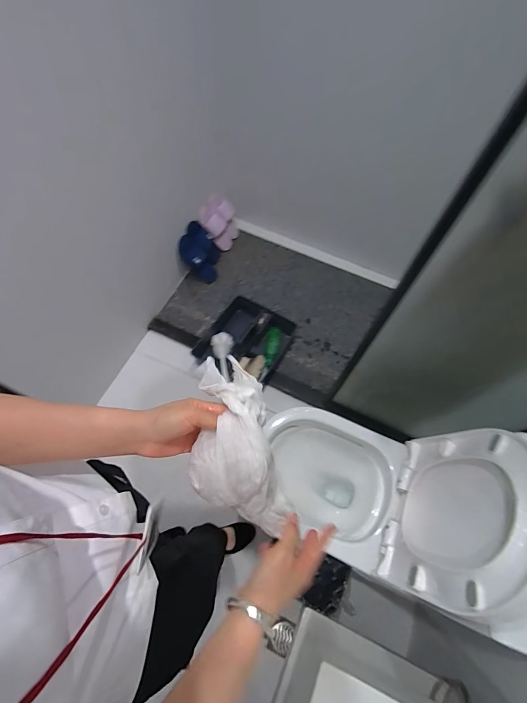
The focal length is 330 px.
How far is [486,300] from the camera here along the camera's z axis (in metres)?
0.682

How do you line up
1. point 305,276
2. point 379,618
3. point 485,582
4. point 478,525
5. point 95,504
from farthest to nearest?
point 305,276, point 379,618, point 478,525, point 485,582, point 95,504

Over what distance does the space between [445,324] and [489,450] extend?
0.285m

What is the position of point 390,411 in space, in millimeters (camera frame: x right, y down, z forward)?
(438, 208, 1158)

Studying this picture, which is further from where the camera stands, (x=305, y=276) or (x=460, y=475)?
(x=305, y=276)

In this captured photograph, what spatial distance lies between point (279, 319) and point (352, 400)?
49.3cm

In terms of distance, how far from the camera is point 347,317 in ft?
5.244

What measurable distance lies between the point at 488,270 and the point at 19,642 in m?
0.773

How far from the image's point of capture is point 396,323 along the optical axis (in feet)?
2.732

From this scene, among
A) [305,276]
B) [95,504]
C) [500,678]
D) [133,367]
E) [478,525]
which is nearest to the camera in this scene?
[95,504]

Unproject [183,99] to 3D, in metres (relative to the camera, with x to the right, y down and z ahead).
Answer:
(-0.084, -0.264, 0.351)

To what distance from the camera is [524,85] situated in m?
0.389

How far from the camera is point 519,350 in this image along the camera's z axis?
0.726 m

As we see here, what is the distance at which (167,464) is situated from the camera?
1311 millimetres

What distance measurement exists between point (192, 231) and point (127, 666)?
1535 mm

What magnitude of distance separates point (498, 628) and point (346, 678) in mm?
256

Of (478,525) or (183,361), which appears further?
(183,361)

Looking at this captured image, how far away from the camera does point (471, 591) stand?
0.558m

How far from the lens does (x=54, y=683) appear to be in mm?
196

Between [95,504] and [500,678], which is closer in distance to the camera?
[95,504]

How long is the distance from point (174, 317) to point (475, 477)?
1274 mm

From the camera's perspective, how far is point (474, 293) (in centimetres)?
68.0

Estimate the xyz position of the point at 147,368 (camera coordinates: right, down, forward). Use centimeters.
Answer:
(-51.6, 7.5, 149.2)
